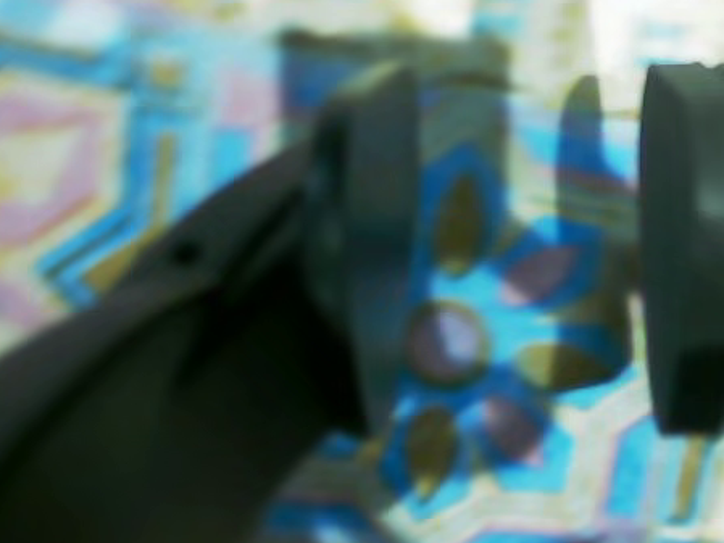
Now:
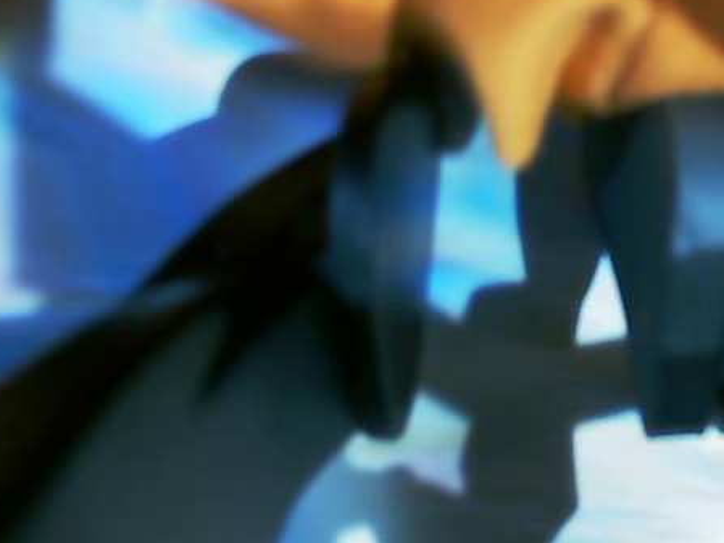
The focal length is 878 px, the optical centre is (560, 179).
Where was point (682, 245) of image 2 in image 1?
moved
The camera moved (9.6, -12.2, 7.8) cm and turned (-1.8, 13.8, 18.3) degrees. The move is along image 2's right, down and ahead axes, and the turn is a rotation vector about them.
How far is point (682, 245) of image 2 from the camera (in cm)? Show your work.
Match in image 1: it moved, so can't triangulate
Estimated depth: about 8.4 cm
